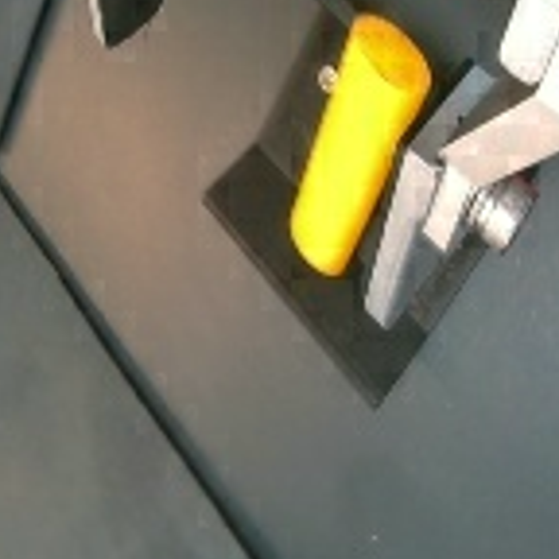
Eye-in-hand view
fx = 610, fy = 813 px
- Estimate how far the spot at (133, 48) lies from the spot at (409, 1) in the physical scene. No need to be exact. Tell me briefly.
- approx 0.17 metres
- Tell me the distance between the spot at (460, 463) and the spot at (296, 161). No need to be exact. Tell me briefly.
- 0.14 metres or so.
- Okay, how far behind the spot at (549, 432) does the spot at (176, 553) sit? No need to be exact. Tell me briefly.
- 0.06 metres behind.
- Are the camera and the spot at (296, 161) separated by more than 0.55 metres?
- Nope.
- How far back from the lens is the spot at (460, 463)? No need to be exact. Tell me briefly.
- Close to 0.31 metres.
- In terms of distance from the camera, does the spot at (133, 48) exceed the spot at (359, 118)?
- Yep.
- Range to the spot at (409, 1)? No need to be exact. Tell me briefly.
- 0.30 metres, roughly.
